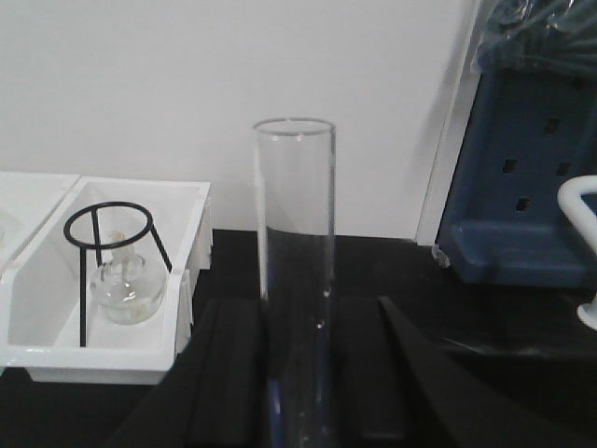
[INFO] 3D dist the test tube @ 295,233 to the small round flask @ 120,286: 17 inches.
[INFO] 3D dist the spot at 115,117 to the spot at 330,397: 22 inches.
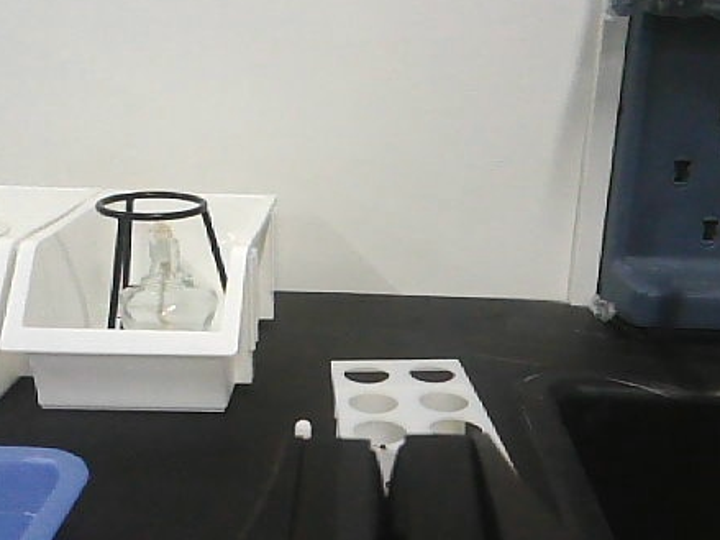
[INFO] 3D dist the spot at 4,304 to the drying pegboard @ 697,156: 23 inches.
[INFO] 3D dist the spot at 663,225 to the spot at 442,114: 9 inches.
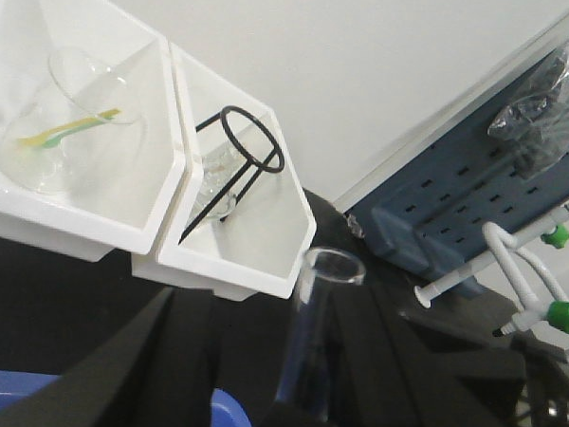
[INFO] 3D dist the spot at 17,394 to the spot at 341,422: 9 inches.
[INFO] 3D dist the spot at 65,420 to the spot at 359,302: 2 inches.
